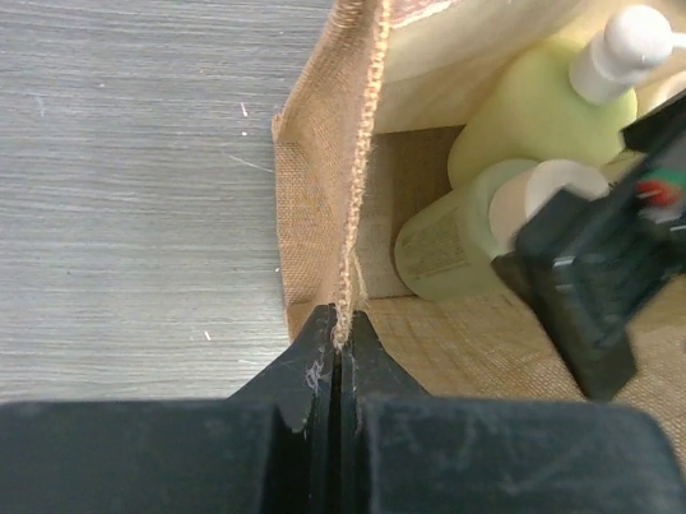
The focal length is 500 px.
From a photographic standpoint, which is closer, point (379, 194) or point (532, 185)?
point (532, 185)

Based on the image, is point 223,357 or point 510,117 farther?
point 223,357

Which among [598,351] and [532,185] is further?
[532,185]

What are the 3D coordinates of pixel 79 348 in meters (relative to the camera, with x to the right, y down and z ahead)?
(-0.187, 0.065, 0.351)

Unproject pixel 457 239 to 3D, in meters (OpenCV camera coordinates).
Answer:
(0.060, -0.009, 0.264)

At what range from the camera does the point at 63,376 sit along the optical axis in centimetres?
35.0

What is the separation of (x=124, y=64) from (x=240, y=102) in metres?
0.085

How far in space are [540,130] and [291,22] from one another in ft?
0.679

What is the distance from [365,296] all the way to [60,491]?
329 mm

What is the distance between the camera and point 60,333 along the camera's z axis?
1.147 ft

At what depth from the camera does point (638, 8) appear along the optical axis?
0.694 feet

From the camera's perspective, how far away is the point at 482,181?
0.249 metres

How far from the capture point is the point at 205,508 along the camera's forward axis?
0.030 m

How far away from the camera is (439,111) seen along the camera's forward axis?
0.326 meters

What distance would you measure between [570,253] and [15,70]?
385 mm

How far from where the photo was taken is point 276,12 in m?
0.361

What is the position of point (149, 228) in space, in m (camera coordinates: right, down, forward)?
(-0.138, -0.020, 0.355)

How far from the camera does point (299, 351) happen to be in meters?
0.105

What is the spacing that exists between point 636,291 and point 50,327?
36.0 cm

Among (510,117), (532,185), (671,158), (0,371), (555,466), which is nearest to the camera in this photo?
(555,466)

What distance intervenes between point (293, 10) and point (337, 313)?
0.310m

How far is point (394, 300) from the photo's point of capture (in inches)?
14.32

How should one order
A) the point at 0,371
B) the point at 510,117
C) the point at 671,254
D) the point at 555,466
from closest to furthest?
the point at 555,466, the point at 671,254, the point at 510,117, the point at 0,371
